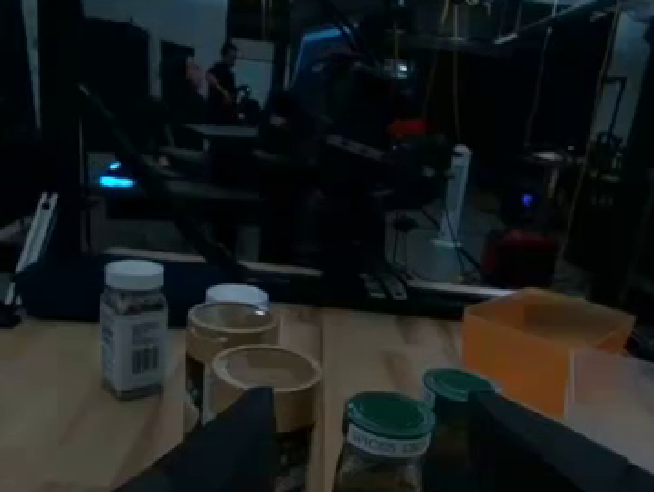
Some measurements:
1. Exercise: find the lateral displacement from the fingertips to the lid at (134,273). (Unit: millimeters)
Left: 158 mm.
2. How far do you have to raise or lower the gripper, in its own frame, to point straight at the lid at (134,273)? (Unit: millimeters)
Down: 78 mm.
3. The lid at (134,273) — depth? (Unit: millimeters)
About 457 mm.
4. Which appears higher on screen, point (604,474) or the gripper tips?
The gripper tips.
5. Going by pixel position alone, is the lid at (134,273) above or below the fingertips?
Above.
